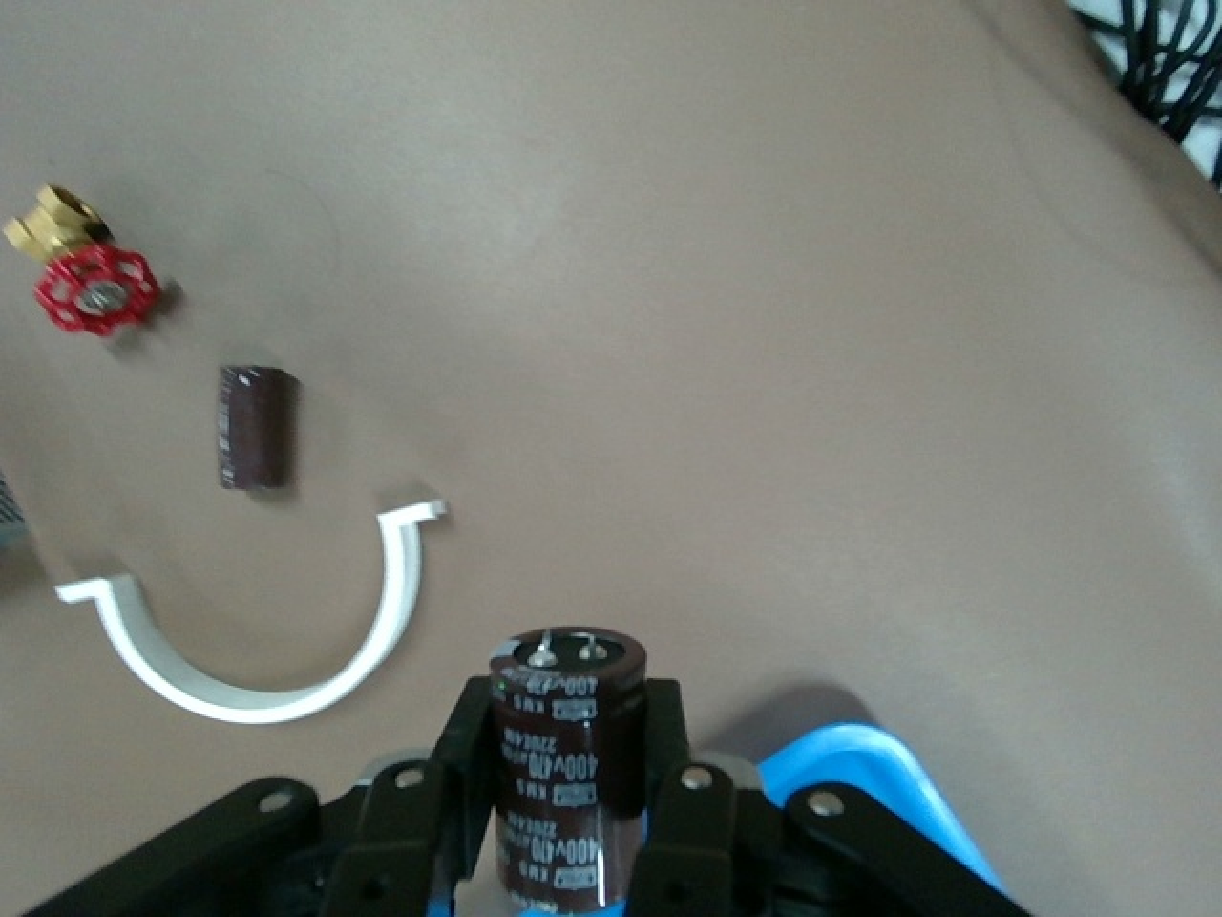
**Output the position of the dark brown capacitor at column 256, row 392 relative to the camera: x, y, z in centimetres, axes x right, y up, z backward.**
(-17.9, 3.7, -36.5)

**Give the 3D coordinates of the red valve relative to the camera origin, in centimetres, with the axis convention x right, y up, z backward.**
(-24.7, 8.6, -35.1)

